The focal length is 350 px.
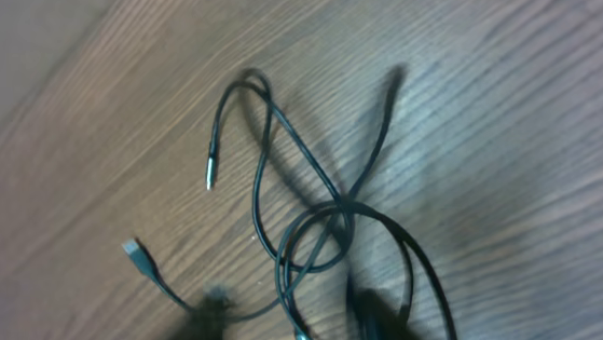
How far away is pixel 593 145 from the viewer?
219 millimetres

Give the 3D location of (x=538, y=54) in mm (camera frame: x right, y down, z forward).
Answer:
(157, -77, 231)

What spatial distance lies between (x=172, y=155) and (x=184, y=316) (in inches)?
6.11

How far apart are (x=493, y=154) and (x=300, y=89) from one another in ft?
0.51

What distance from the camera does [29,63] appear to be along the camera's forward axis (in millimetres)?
389

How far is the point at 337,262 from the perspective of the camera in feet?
0.91

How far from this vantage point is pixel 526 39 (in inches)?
9.19

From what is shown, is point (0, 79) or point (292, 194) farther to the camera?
point (0, 79)

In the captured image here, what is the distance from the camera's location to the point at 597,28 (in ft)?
0.72

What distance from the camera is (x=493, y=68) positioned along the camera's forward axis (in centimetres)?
24.0

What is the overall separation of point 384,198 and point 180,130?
0.20m

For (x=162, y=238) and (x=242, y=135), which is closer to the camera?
(x=242, y=135)

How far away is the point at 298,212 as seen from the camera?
0.29 m

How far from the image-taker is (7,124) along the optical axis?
436mm

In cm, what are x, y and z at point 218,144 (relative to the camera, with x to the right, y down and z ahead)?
(-7.6, -2.4, 32.1)

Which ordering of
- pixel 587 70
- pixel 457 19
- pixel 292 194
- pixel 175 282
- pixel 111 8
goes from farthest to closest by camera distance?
1. pixel 111 8
2. pixel 175 282
3. pixel 292 194
4. pixel 457 19
5. pixel 587 70

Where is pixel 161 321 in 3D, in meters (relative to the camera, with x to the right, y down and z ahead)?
(-0.139, 0.150, 0.343)

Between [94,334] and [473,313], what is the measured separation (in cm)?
38.0

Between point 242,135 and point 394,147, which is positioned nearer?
point 394,147

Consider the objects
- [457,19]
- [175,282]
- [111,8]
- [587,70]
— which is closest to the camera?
[587,70]

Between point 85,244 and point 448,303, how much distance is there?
369 millimetres

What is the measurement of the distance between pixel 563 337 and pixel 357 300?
0.446ft

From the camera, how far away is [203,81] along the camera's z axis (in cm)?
32.9
